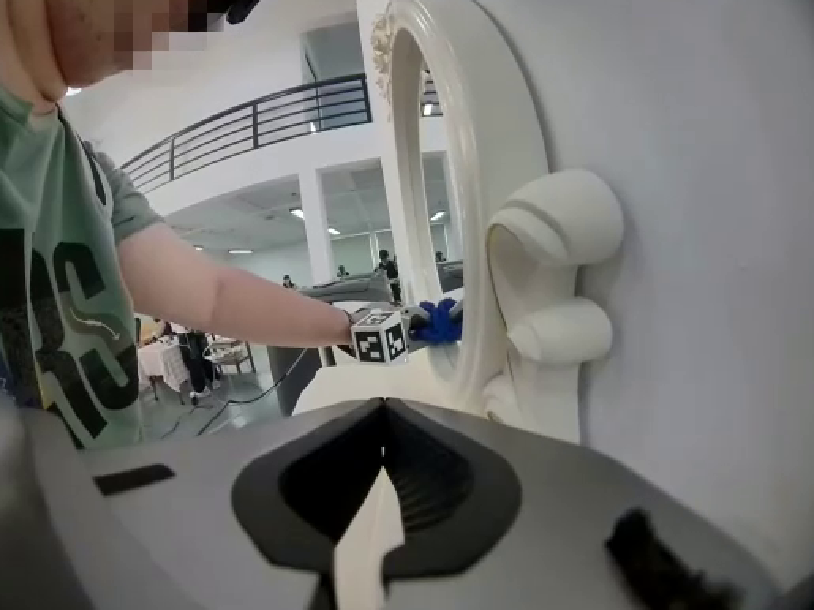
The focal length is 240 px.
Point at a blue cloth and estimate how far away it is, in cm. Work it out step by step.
Pixel: (440, 329)
Edges: (434, 305), (441, 343)
Apparent size = sqrt((441 - 434)**2 + (343 - 305)**2) = 39 px
Real size ~ 7.9 cm
Depth = focal length * real size / apparent size = 240 * 7.9 / 39 = 48.6 cm
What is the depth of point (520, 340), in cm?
11.8
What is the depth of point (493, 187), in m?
0.125
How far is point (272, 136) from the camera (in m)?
2.502
